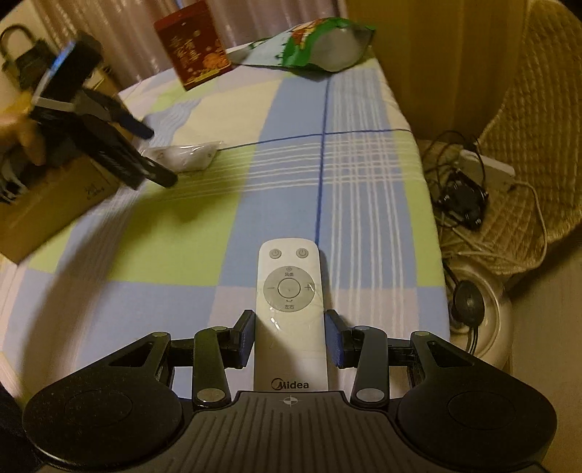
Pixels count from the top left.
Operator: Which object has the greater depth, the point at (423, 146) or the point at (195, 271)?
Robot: The point at (423, 146) is further.
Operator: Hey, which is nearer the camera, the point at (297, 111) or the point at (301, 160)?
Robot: The nearer one is the point at (301, 160).
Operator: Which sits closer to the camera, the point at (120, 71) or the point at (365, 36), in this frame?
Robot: Closer: the point at (365, 36)
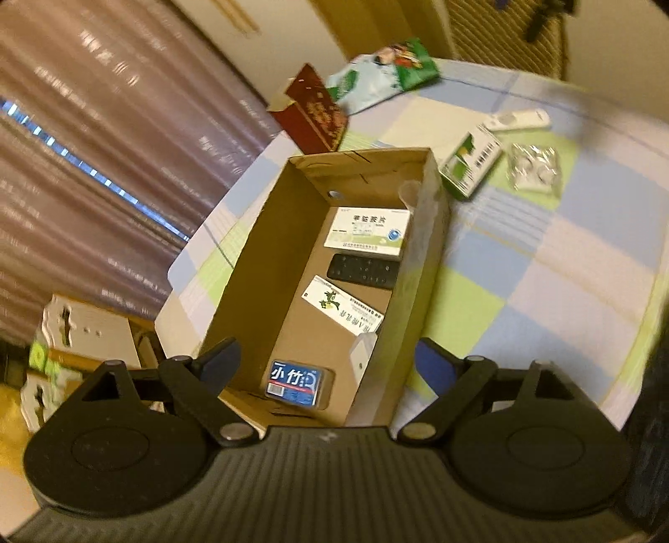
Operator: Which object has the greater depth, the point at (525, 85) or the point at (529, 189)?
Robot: The point at (525, 85) is further.
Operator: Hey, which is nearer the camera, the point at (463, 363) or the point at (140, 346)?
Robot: The nearer one is the point at (463, 363).
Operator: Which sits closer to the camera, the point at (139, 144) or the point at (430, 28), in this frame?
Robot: Closer: the point at (430, 28)
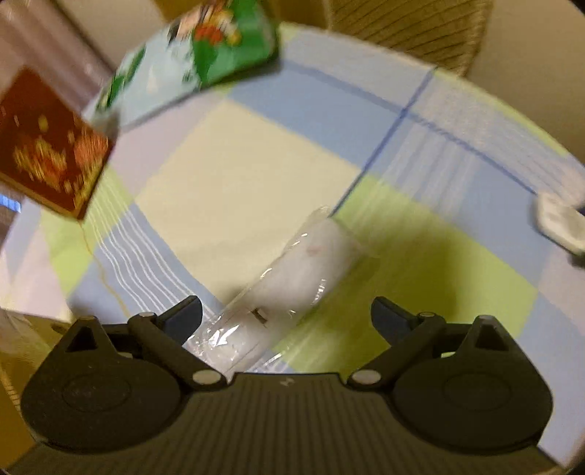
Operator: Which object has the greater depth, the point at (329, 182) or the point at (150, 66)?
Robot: The point at (150, 66) is further.
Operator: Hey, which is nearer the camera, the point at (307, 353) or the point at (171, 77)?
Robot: The nearer one is the point at (307, 353).
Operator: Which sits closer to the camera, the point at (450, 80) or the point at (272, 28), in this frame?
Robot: Closer: the point at (450, 80)
